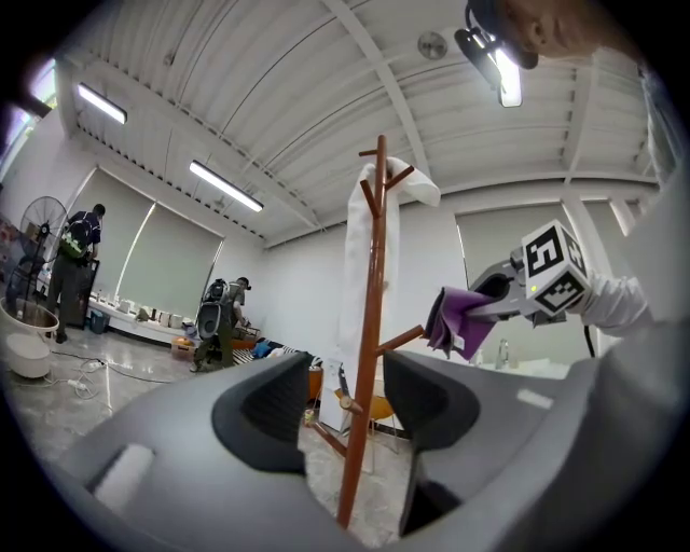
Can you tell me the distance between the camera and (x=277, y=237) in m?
3.404

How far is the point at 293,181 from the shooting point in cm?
204.2

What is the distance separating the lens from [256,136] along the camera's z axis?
1.380 m

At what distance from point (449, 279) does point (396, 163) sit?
148.8 centimetres

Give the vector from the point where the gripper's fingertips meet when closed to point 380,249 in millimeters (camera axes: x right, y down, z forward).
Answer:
(60, -105, 225)

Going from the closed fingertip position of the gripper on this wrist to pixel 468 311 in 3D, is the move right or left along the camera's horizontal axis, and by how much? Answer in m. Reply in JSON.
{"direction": "right", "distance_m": 0.192}

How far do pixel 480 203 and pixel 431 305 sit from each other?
139.6 centimetres

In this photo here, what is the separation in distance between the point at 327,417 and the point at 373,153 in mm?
2095

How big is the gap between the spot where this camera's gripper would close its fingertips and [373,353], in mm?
179

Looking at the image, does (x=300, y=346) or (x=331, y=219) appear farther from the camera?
(x=331, y=219)

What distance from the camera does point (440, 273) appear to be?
1604 millimetres

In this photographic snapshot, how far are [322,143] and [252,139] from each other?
0.850 meters

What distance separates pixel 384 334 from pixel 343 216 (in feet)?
7.580

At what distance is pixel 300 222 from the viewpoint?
2.953 metres

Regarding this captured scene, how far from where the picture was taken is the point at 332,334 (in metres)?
2.026

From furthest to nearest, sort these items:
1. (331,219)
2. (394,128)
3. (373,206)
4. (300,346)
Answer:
1. (331,219)
2. (300,346)
3. (394,128)
4. (373,206)

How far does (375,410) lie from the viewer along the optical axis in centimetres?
86.2

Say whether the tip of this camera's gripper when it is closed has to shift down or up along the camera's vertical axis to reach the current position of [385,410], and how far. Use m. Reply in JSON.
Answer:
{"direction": "down", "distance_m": 0.851}

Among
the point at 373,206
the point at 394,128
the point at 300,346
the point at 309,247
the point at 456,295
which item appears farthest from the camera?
the point at 309,247

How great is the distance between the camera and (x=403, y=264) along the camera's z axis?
6.048ft

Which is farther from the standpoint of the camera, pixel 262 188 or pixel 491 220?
pixel 262 188

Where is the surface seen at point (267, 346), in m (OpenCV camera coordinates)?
(-1.241, 1.136, 2.273)

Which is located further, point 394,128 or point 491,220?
point 491,220

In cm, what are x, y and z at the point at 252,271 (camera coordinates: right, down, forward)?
(-221.0, -7.0, 349.4)

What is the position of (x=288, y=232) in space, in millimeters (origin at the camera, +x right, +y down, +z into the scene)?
(-1217, -866, 3195)

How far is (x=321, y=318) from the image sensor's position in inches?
86.57

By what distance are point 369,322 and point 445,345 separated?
0.459 ft
